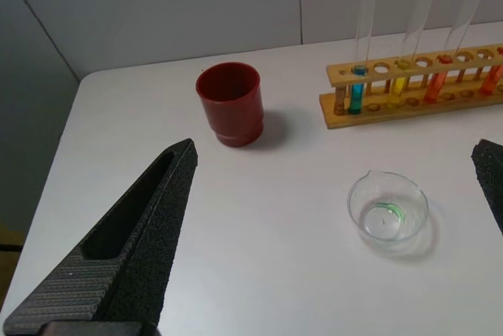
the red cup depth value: 495 mm
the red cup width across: 72 mm
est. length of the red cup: 112 mm
